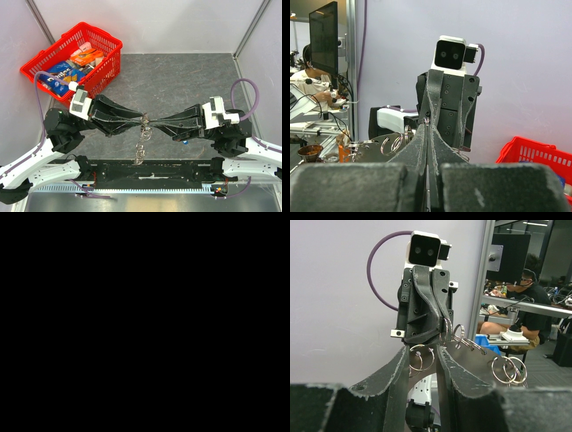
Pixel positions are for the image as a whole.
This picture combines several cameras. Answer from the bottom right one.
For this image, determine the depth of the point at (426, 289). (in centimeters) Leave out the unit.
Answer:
21.9
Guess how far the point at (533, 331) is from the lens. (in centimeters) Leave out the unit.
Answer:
143.5
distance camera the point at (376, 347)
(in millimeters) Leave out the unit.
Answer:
823
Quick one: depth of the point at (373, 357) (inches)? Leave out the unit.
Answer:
33.0
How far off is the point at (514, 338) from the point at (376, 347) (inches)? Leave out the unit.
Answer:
40.5
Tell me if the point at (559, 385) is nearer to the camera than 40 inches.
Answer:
No.
